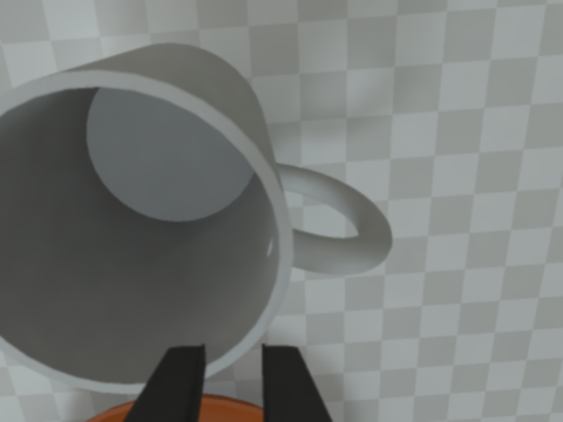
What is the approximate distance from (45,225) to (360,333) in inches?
6.32

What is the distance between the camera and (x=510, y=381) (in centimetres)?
26.0

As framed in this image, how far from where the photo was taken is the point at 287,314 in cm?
23.3

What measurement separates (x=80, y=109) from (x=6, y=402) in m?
0.171

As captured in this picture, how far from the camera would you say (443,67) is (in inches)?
7.63

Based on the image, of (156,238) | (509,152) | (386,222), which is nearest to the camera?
(386,222)

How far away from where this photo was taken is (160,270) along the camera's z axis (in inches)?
6.48

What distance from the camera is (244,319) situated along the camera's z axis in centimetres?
11.7

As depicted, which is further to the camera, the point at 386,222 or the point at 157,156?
the point at 157,156

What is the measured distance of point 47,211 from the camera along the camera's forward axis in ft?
0.475

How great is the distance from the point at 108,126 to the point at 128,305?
0.081 meters

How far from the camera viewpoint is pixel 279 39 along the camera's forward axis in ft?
0.603

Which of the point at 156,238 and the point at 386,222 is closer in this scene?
the point at 386,222

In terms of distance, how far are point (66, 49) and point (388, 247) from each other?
0.465 feet

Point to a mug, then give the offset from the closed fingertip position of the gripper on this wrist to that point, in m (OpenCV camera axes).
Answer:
[130,218], offset (-0.052, -0.030, 0.084)

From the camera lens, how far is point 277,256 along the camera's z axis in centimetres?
10.7

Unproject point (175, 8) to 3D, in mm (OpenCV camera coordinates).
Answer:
(-40, -77, 176)

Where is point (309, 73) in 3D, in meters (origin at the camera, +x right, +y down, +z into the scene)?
(0.011, -0.055, 0.190)
